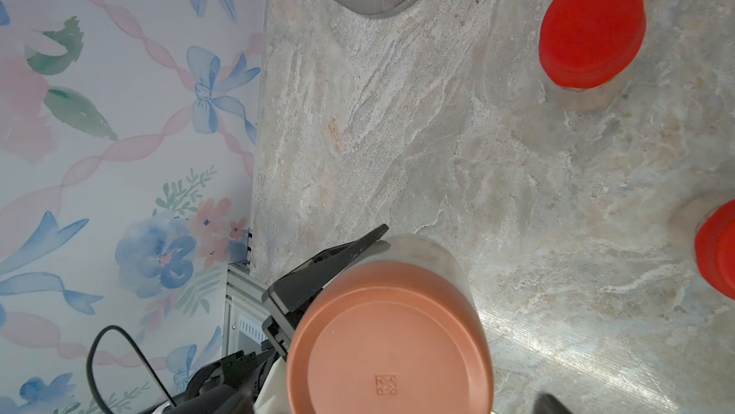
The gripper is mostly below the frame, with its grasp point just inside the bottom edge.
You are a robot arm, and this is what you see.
How far forward of the tool tip is the jar at <593, 26>, along the tool axis?
(1) 21.1 cm
(2) 11.1 cm
(3) 5.9 cm
(1) 21.1 cm
Give the along-axis distance from the fingertip plane to the brown lid.
(1) 21.7 cm
(2) 10.0 cm
(3) 2.1 cm
(4) 4.6 cm
(3) 2.1 cm
is the jar at <593, 26> more right than the gripper fingers
(1) No
(2) Yes
(2) Yes
